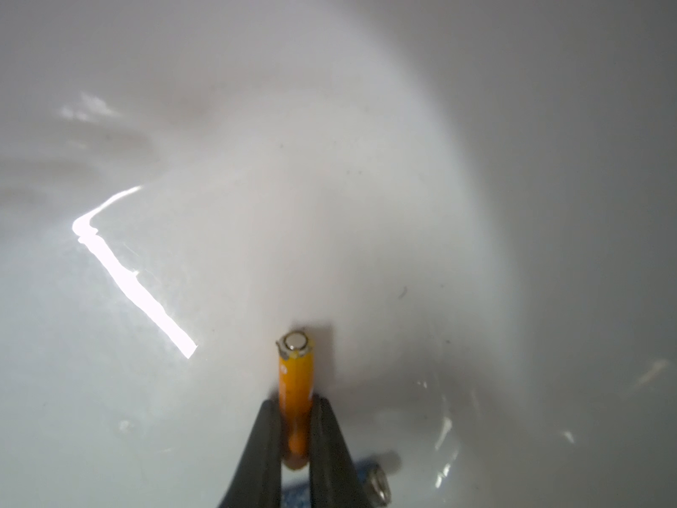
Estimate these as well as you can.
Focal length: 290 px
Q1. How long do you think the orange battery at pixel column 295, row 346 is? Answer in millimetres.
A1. approx. 42 mm

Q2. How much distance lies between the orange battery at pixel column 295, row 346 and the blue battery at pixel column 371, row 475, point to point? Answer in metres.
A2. approx. 0.062 m

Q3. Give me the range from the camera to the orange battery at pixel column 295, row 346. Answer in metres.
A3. approx. 0.079 m

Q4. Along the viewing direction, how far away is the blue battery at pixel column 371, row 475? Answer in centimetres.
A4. approx. 10.3 cm

